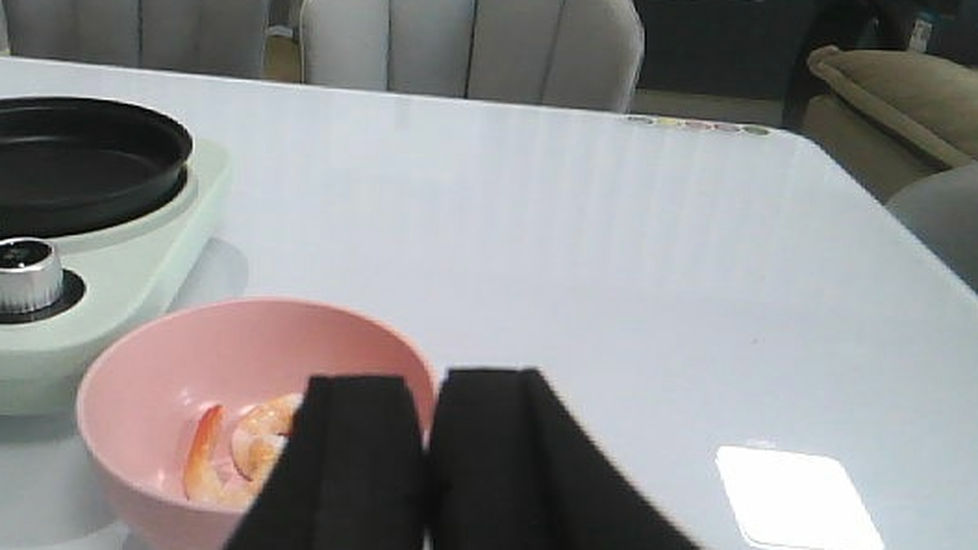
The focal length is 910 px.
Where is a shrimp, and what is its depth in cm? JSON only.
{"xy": [263, 430], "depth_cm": 37.5}
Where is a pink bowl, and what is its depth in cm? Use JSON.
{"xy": [234, 352], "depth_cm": 39.0}
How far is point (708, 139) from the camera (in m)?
0.850
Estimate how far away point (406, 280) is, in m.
0.552
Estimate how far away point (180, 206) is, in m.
0.476
